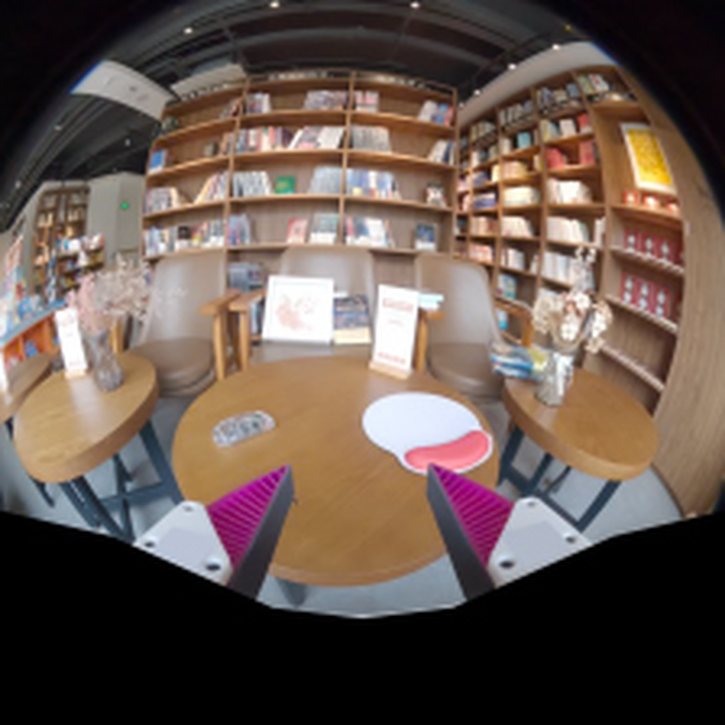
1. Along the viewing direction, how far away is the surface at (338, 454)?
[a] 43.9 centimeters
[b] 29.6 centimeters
a
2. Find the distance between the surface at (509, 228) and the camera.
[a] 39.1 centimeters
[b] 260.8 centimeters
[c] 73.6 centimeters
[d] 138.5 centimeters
b
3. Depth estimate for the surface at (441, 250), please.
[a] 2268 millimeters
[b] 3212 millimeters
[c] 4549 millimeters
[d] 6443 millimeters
a
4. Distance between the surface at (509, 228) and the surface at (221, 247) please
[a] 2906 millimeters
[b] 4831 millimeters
a
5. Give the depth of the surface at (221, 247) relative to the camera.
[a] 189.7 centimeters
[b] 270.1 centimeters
a
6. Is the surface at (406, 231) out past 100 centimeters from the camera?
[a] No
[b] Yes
b
